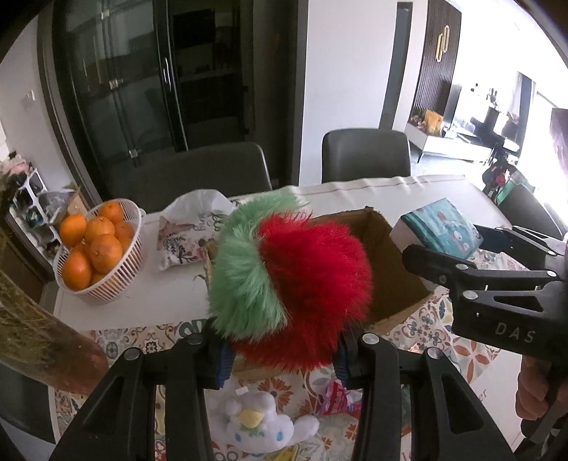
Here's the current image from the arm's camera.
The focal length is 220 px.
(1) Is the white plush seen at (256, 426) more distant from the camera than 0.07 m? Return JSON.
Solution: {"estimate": true}
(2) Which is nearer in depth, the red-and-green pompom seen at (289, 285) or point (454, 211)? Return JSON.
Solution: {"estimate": "red-and-green pompom seen at (289, 285)"}
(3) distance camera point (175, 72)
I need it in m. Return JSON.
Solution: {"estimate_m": 0.917}
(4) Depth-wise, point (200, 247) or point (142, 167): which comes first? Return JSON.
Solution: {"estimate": "point (200, 247)"}
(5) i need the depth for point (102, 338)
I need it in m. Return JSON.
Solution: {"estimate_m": 0.279}
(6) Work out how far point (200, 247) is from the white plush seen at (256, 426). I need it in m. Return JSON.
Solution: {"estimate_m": 0.303}
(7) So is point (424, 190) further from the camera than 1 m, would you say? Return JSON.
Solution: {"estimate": false}
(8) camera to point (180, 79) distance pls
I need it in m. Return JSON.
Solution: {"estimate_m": 1.073}
